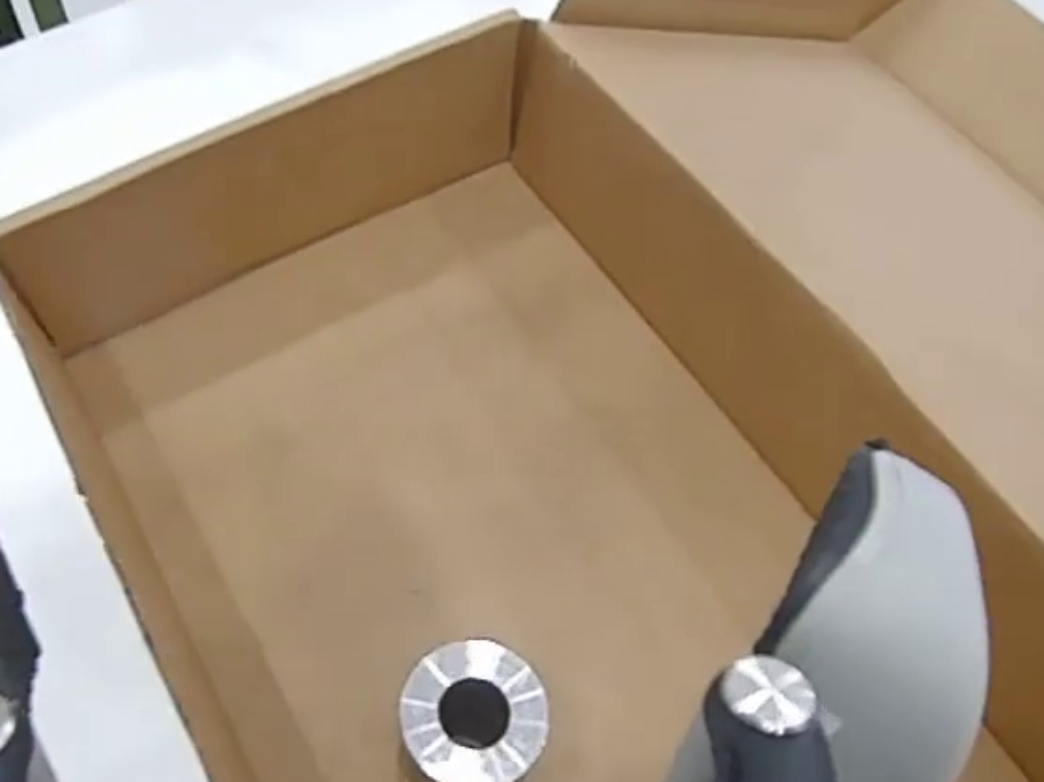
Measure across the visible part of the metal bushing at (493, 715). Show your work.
Physical size ~ 3.7 cm
Edges: (403, 738), (548, 702)
Apparent size = sqrt((548 - 403)**2 + (738 - 702)**2) = 149 px
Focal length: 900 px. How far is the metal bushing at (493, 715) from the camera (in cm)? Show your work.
Distance from the camera = focal length * physical size / apparent size = 900 * 3.7 / 149 = 22.3 cm
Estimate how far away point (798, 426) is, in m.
0.28
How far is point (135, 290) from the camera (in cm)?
33.1
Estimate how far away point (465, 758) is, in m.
0.22
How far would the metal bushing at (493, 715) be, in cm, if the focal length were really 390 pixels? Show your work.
Distance from the camera = focal length * physical size / apparent size = 390 * 3.7 / 149 = 9.7 cm
